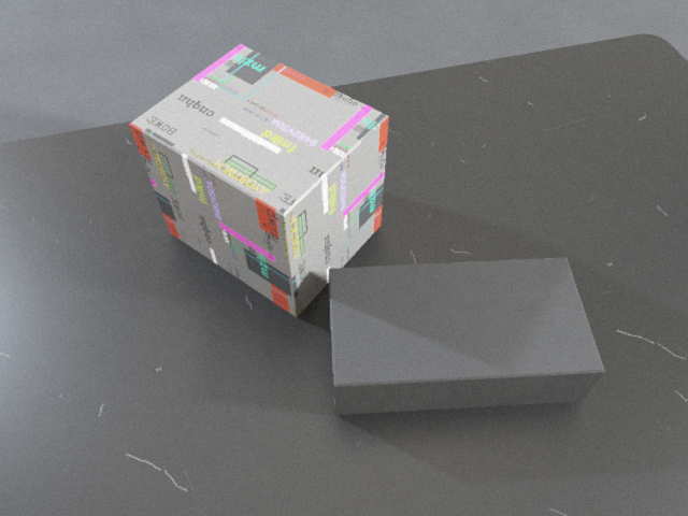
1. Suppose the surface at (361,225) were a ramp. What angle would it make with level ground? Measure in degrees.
90°
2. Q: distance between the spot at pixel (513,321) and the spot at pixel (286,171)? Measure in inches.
5 in
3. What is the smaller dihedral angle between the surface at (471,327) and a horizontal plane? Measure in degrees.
0°
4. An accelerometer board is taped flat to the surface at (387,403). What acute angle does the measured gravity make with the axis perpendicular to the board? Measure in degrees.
90°
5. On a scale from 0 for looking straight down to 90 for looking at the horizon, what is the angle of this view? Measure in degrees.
36°
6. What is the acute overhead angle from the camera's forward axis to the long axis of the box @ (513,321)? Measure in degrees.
87°
